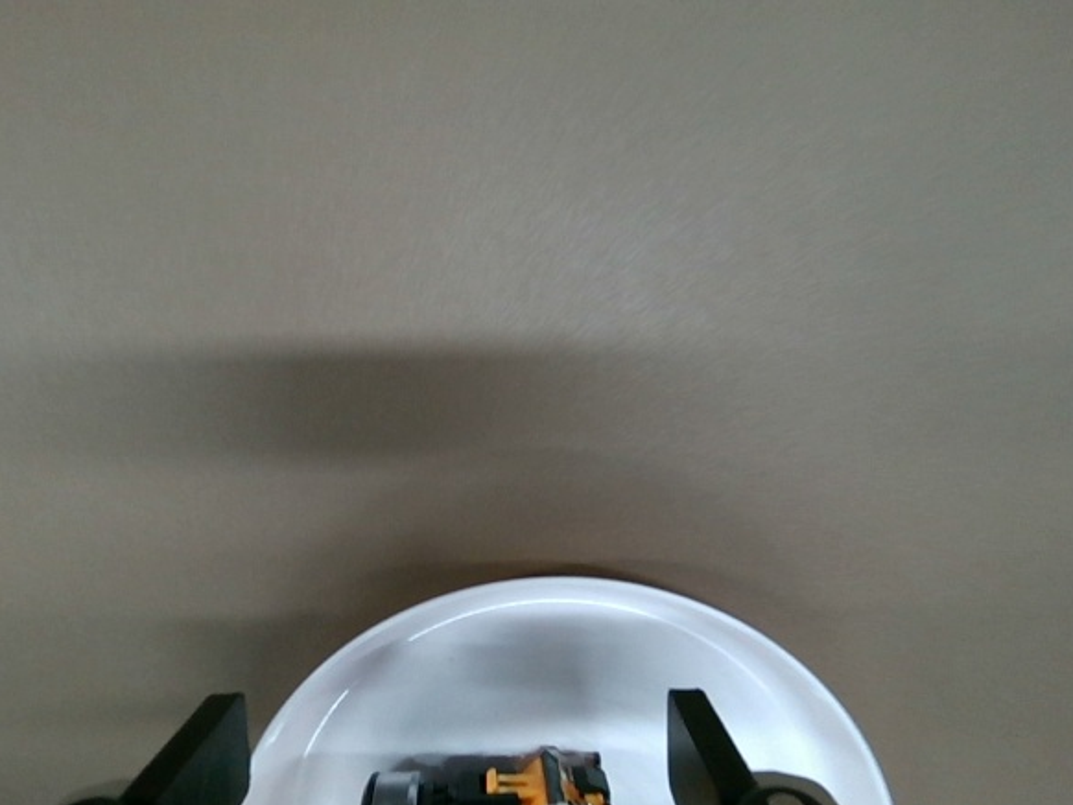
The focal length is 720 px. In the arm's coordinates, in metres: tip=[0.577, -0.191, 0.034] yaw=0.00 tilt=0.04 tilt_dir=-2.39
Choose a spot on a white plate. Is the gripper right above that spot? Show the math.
White plate: pixel (513, 667)
Where the gripper would land: (466, 644)
Offset right in the image: about 0.013 m
Offset up in the image: about -0.007 m
Image right, in the arm's axes = (cos(yaw), sin(yaw)) = (cos(0.00), sin(0.00)) = (1.000, 0.000)
Image up, in the arm's axes = (-sin(yaw), cos(yaw)) = (0.000, 1.000)
Move = offset right * image right + offset up * image up = 0.013 * (1.000, 0.000) + (-0.007) * (0.000, 1.000) = (0.013, -0.007) m
Target = tip + move = (0.577, -0.191) + (0.013, -0.007) = (0.590, -0.198) m
Distance to move = sqrt(0.013^2 + (-0.007)^2) = 0.015 m
Lined up (within 0.02 m)? 0.015 < 0.02, so yes
